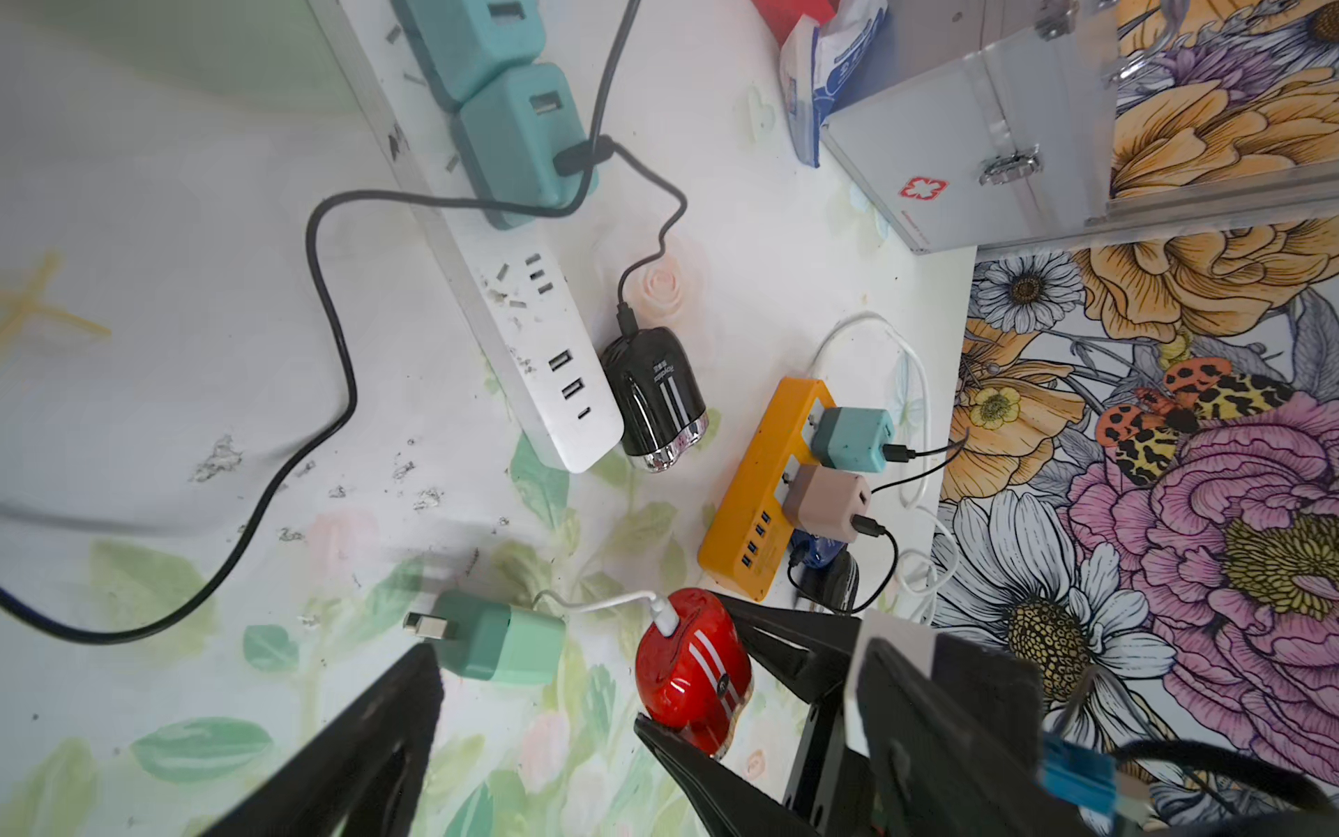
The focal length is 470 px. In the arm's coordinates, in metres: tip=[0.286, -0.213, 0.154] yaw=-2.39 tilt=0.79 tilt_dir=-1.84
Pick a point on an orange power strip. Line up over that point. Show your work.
Orange power strip: pixel (753, 507)
Spot straight below the gripper: (435, 503)
Offset right in the image ≈ 0.199 m
Offset up in the image ≈ -0.036 m
Image right, in the arm's axes = (cos(yaw), sin(yaw)) = (cos(-2.39), sin(-2.39)) = (-0.731, -0.683)
Image up, in the arm's axes = (-sin(yaw), cos(yaw)) = (0.683, -0.731)
Move = offset right * image right + offset up * image up = 0.199 * (-0.731, -0.683) + (-0.036) * (0.683, -0.731) = (-0.170, -0.110) m
Goal = tip + move = (0.286, -0.213) + (-0.170, -0.110) = (0.116, -0.323) m
Length of the move = sqrt((-0.170)^2 + (-0.110)^2) = 0.202 m
Lined up before the move (within 0.02 m)? 0.202 >= 0.02, so no
